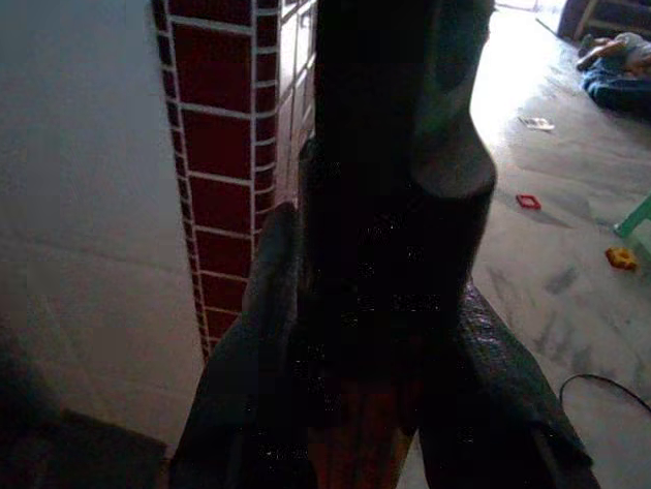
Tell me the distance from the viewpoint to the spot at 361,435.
7.3 cm
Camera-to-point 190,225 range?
32.3 cm
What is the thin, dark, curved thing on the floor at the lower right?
a cable
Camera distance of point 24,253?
39.2 cm
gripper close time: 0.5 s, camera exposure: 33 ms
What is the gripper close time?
0.5 s
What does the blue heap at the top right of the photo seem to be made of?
fabric
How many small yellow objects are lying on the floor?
one
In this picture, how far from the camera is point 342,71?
6.0 cm
